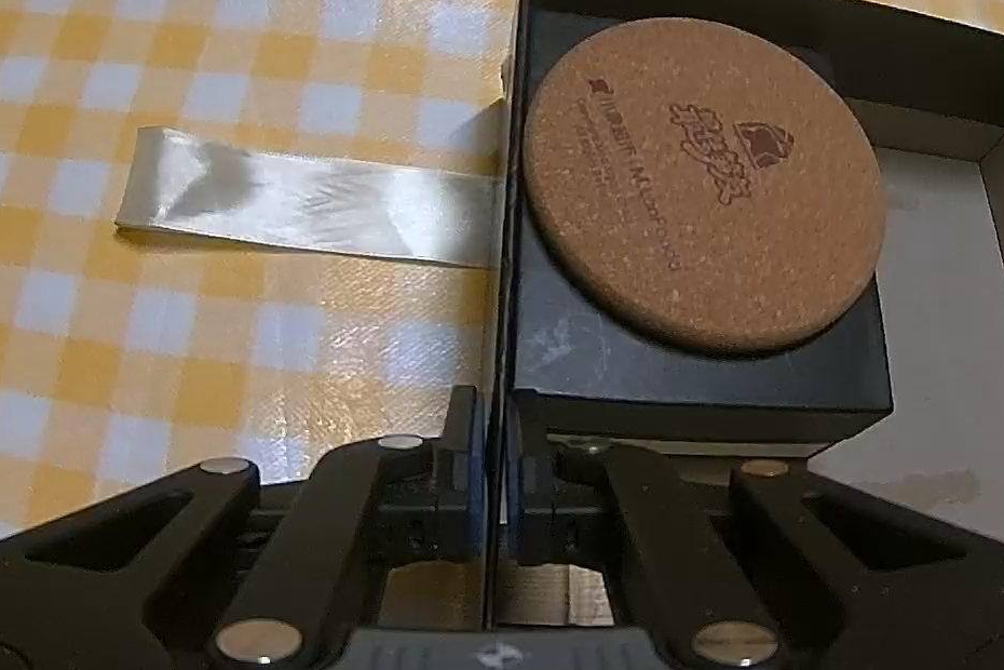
Suppose the black box located at (993,101) gets bumped leftward in the photo. Does that move it toward the centre?
Yes.
If the black box located at (993,101) were shoved to the right across the picture, would it head toward the edge or the middle?
The edge.
